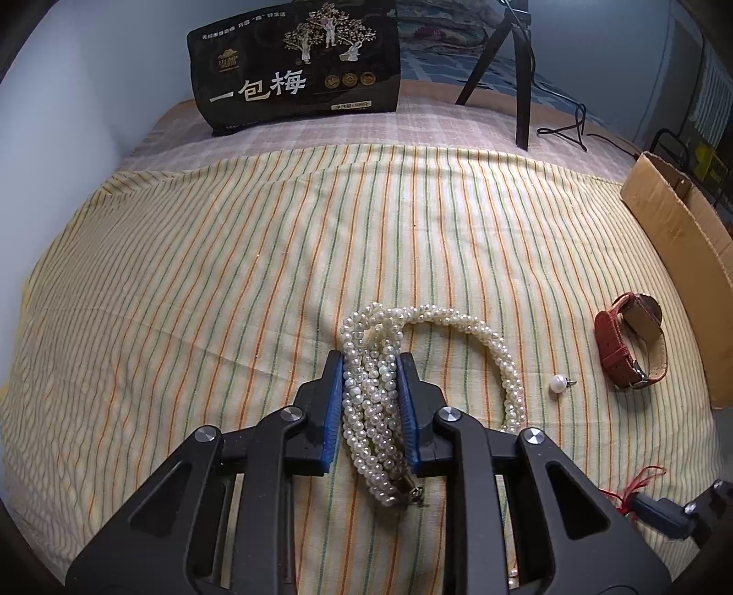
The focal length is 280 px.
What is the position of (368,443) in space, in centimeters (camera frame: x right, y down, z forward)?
(0.0, 6.1, 9.9)

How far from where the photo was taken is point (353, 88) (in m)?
0.26

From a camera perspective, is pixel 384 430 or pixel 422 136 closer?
pixel 384 430

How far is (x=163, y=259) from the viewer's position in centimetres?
15.4

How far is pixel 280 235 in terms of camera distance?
164mm

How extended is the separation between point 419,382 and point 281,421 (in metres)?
0.05

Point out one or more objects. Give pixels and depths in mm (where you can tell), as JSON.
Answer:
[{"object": "single pearl earring", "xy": [558, 382], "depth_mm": 107}, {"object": "thick twisted pearl necklace", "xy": [463, 320]}, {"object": "red-strapped watch", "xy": [630, 347]}, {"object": "striped cloth", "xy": [183, 274], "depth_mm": 148}, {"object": "tripod", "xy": [522, 68], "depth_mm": 205}]

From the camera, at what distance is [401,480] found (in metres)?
0.09

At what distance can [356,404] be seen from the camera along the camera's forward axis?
10.7cm

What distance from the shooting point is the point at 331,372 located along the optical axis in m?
0.11

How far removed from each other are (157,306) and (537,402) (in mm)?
210

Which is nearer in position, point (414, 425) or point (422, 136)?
point (414, 425)

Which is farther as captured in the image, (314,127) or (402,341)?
(314,127)

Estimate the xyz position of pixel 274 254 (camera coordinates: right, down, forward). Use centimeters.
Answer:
(-5.4, -2.0, 15.6)

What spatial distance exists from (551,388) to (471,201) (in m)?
0.13

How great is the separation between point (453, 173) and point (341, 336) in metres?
0.15

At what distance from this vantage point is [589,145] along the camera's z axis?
0.28 meters

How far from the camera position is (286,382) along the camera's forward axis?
0.12 m
